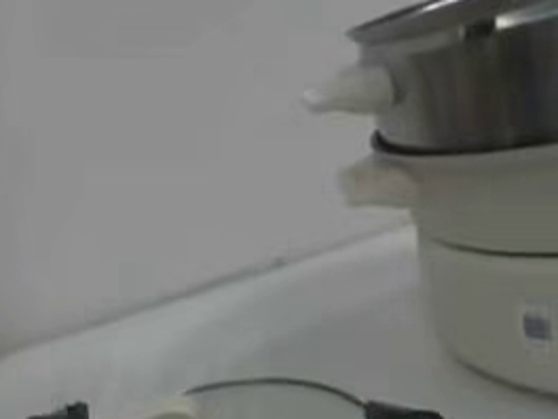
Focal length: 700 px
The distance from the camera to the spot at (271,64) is 72 centimetres.
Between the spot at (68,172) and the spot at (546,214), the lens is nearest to the spot at (546,214).
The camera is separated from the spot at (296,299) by 65 centimetres.
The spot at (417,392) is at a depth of 44 centimetres.
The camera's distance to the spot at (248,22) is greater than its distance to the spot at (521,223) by 35 centimetres.
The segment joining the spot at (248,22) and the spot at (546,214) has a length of 44 centimetres.
